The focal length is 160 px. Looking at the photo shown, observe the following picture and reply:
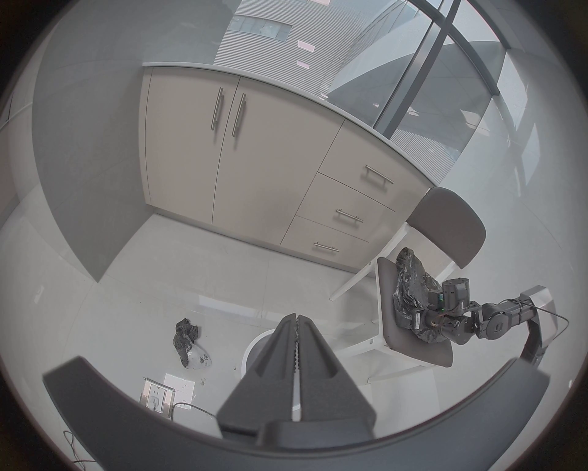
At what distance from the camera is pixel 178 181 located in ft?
1.958

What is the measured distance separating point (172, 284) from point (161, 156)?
1.842 feet

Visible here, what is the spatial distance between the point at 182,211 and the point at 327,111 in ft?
2.576

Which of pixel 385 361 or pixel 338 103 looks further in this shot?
pixel 338 103

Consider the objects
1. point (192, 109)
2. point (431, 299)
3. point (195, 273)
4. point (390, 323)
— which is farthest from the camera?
point (195, 273)

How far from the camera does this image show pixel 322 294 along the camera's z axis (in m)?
0.884

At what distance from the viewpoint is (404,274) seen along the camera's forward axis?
0.452 m

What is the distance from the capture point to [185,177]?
585mm

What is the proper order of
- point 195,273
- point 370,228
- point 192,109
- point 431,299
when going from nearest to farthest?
1. point 192,109
2. point 431,299
3. point 195,273
4. point 370,228

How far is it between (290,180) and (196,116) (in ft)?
1.428

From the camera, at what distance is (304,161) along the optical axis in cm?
55.9

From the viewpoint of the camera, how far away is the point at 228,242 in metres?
0.877

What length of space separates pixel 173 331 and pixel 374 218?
1.006m

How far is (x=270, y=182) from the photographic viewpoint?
2.037ft

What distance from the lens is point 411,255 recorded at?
500 mm

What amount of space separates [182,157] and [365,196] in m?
0.793

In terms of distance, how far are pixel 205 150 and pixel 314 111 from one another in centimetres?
42.3

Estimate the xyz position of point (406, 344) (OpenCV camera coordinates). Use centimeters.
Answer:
(29.5, 28.5, 30.6)

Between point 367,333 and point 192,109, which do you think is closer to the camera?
point 192,109

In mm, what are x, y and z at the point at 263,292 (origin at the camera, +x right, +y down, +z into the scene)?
(-149, 282, 753)

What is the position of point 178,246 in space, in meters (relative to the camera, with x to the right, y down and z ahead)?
(-0.602, 0.057, 0.716)

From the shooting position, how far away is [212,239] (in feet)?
2.760

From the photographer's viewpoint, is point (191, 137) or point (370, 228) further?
point (370, 228)
